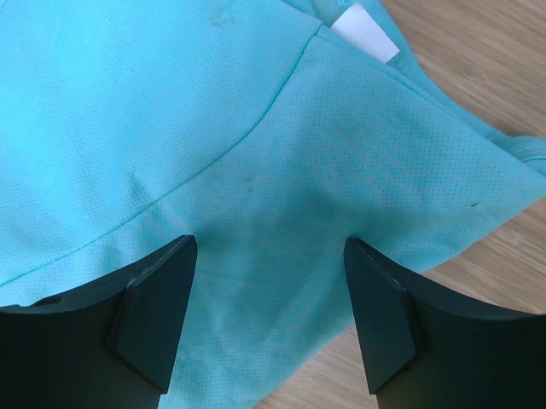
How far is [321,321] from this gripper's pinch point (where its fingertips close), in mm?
44

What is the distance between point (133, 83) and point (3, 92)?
0.060 m

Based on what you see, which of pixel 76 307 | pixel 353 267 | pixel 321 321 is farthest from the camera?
pixel 321 321

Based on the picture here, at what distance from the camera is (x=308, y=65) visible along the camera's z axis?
0.138m

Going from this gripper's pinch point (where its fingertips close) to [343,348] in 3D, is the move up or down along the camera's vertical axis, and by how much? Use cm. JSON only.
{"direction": "down", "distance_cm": 5.2}

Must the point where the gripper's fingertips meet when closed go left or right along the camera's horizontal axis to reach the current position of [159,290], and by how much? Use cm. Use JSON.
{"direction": "left", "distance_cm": 3.3}

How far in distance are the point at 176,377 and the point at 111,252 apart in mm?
66

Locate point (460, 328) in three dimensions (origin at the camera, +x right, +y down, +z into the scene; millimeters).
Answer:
(33, 22, 58)

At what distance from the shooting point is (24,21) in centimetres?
14.4

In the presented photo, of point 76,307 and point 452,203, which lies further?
point 452,203

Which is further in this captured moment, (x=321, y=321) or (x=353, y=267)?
(x=321, y=321)

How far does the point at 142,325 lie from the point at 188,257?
0.155 feet

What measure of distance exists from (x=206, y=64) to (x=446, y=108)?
10.1 cm

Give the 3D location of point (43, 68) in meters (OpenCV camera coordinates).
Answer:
(-0.103, -0.060, 0.147)

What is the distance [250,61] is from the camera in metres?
0.140

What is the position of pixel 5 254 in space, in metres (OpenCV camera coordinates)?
(-0.126, 0.024, 0.155)

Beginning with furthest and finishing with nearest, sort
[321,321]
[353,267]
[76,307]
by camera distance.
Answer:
[321,321] → [353,267] → [76,307]

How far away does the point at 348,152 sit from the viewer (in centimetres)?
14.0

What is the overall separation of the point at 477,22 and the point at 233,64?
103mm

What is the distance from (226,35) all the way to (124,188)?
0.080 meters

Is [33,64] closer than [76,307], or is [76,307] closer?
[76,307]

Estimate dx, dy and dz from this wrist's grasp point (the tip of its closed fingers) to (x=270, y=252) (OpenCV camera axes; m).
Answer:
(0.001, 0.004, 0.001)

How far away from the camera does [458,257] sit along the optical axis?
15.3cm

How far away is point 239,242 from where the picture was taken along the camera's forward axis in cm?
15.1

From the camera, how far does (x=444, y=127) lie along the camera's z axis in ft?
0.435

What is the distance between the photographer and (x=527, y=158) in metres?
0.135

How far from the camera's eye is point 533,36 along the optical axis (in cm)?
13.8
